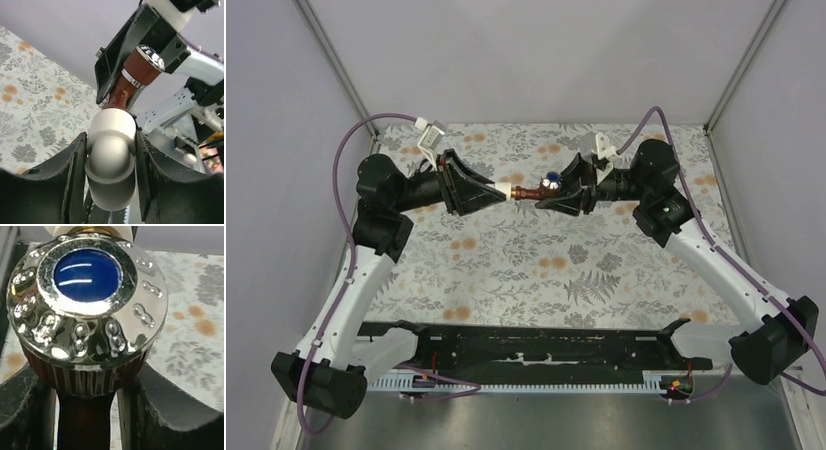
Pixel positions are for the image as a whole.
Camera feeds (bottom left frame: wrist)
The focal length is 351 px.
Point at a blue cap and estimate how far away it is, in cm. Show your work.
Pixel: (87, 298)
Edge pixels: (53, 275), (120, 275)
Apparent span = 120 - 53 = 67 px
Physical span ≈ 1.5 cm
Depth = focal length · physical span / apparent span = 351 · 1.5 / 67 = 7.9 cm
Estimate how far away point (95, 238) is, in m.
0.088
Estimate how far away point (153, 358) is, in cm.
59.4
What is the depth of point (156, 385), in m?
0.095
